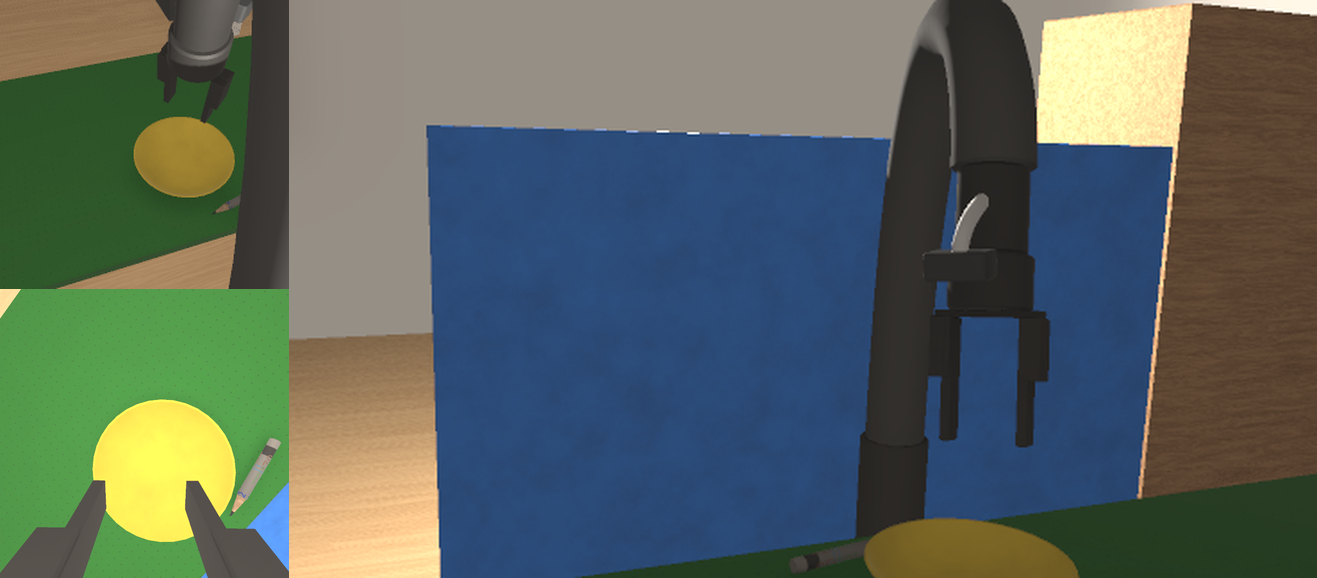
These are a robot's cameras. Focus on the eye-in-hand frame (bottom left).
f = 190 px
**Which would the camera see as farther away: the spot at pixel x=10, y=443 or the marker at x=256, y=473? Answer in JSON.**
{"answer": "spot at pixel x=10, y=443"}

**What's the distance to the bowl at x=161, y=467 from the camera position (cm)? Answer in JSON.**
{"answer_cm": 29.4}

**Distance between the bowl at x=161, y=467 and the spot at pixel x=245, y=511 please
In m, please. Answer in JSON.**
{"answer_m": 0.137}

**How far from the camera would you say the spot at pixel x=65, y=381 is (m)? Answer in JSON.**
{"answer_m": 0.317}

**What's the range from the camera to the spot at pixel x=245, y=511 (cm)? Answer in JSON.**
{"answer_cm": 28.3}

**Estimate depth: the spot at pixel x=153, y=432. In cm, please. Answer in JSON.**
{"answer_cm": 29.5}

